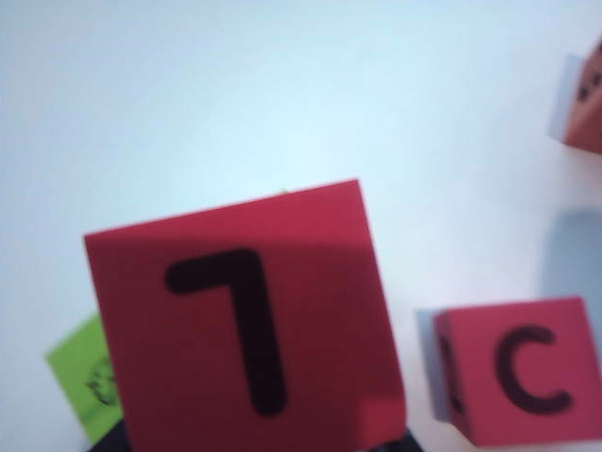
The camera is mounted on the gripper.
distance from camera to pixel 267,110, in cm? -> 26.3
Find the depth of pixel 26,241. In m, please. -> 0.271
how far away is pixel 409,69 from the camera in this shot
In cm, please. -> 25.3
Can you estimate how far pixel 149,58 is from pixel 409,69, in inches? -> 6.6
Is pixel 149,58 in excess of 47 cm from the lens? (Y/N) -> N
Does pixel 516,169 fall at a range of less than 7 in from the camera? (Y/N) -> N
